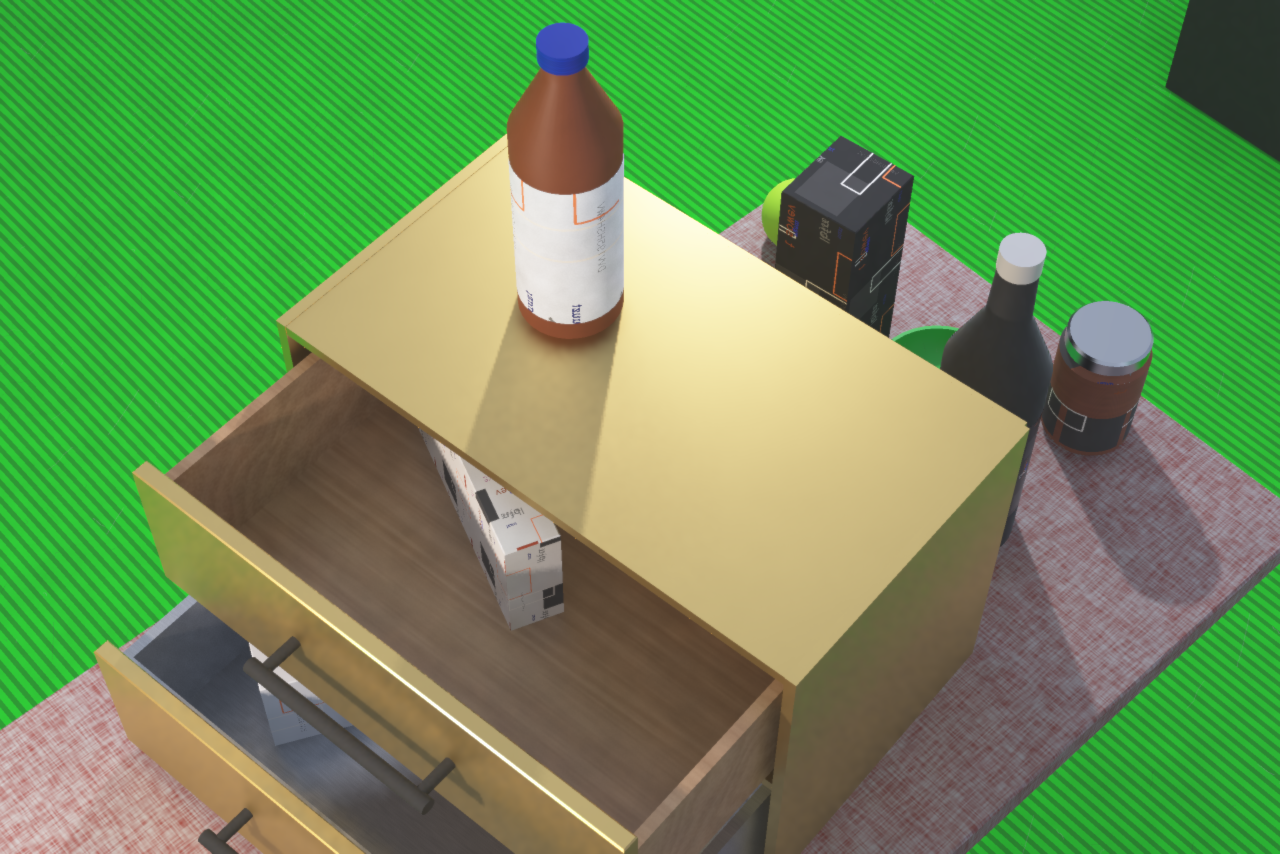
> Is the jar at column 1097, row 378 nearer to the point the photo was taken from than the bottle at column 567, row 192?
[A] No
[B] Yes
[A] No
> Is the point at column 989, row 797 nearer to the point the photo was taken from than the point at column 668, row 200?
[A] Yes
[B] No
[A] Yes
> Is the point at column 761, row 734 nearer to the point the photo was taken from than the box at column 847, row 231?
[A] Yes
[B] No
[A] Yes
> Is the point at column 1067, row 193 nearer to the point the photo was taken from than the point at column 171, row 592?
[A] Yes
[B] No
[B] No
> Is the point at column 368, row 54 nearer to the point the photo was taken from than the point at column 1203, row 619?
[A] No
[B] Yes
[A] No
